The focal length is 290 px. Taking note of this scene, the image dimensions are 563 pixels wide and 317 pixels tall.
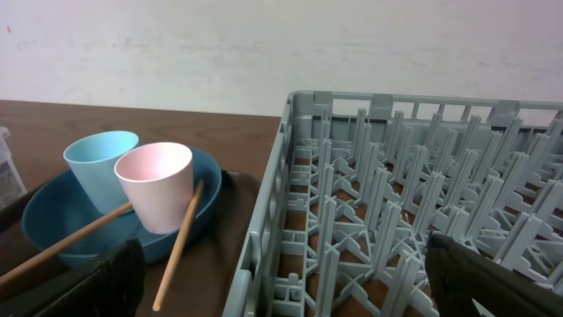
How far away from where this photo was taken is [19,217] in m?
0.345

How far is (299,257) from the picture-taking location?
11.47 inches

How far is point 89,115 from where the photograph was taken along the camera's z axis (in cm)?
62.5

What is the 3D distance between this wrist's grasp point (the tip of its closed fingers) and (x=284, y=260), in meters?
0.208

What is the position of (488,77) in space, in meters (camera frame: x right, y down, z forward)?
(0.394, -0.150, 0.531)

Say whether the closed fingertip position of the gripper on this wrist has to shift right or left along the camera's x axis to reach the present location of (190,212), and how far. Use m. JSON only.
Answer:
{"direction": "left", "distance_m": 0.086}

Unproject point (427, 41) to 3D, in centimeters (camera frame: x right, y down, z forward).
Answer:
(27.1, -21.0, 51.5)

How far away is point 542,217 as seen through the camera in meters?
0.290

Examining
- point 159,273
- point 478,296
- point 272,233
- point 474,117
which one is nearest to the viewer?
point 478,296

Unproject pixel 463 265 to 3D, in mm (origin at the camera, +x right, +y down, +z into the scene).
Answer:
(48, 28, 74)

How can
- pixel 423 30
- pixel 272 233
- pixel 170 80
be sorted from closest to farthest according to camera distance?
pixel 272 233 → pixel 423 30 → pixel 170 80

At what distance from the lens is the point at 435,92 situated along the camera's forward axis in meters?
0.558

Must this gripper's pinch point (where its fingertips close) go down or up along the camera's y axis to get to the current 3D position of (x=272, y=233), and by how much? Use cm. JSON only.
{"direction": "down", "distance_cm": 3.1}

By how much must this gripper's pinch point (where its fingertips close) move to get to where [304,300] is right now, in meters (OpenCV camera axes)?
(0.022, 0.088, 0.149)

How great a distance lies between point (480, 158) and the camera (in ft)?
1.352

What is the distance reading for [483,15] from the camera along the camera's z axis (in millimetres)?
484

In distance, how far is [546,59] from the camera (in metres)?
0.504

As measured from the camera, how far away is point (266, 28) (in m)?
0.542

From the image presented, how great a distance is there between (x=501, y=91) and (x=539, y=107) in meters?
0.129

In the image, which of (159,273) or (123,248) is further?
(159,273)

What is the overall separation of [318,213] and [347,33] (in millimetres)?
361

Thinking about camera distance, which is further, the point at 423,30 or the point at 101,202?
the point at 423,30

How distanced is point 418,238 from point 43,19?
0.797 m

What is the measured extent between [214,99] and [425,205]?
0.478 m

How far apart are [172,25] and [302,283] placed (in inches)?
21.11

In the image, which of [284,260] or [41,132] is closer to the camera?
[284,260]

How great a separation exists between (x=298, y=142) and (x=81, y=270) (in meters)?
0.424
